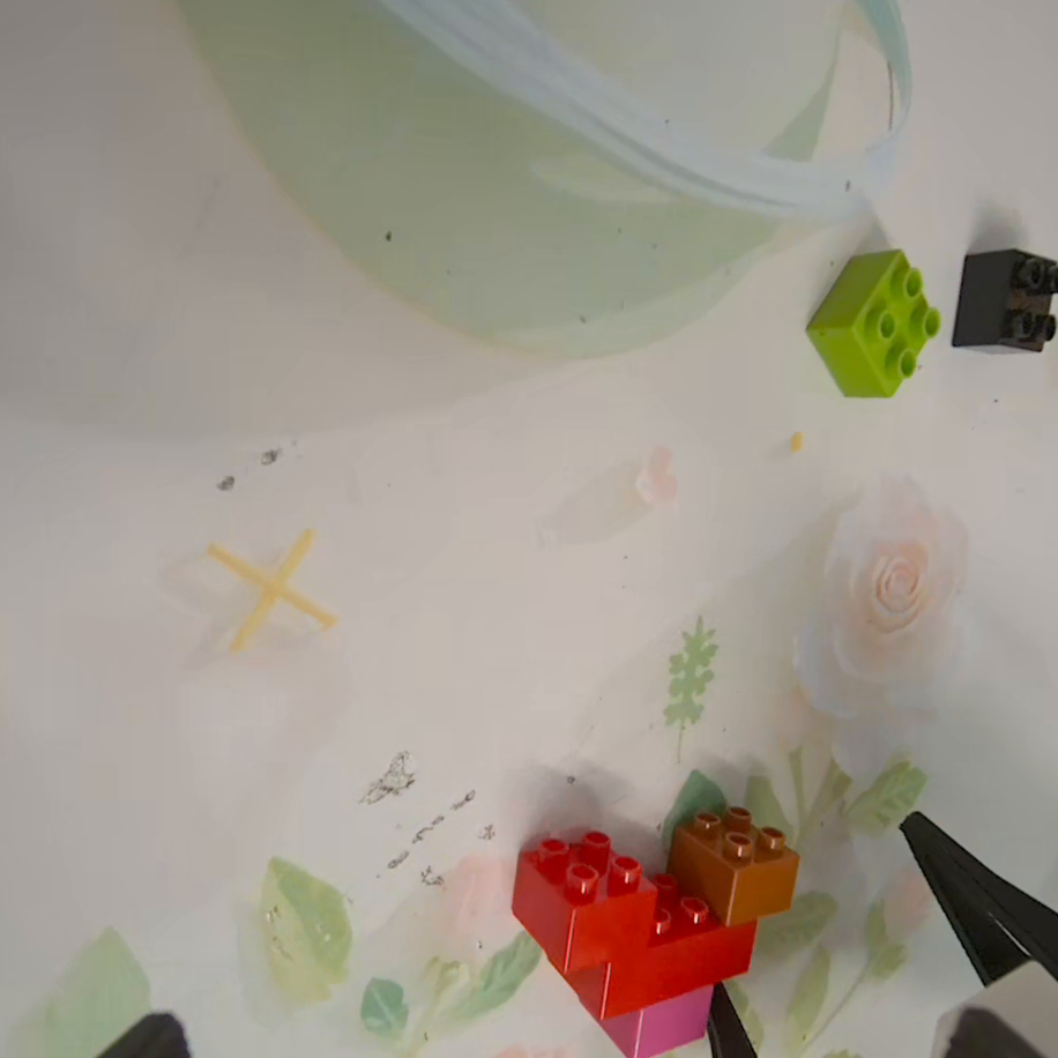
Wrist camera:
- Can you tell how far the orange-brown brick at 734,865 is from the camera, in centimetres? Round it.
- 26 centimetres
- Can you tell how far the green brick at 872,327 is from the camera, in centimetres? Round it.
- 25 centimetres
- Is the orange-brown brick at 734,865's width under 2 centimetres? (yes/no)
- no
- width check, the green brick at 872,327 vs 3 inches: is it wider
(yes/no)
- no
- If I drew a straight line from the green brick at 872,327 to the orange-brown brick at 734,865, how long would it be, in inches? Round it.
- 7 inches
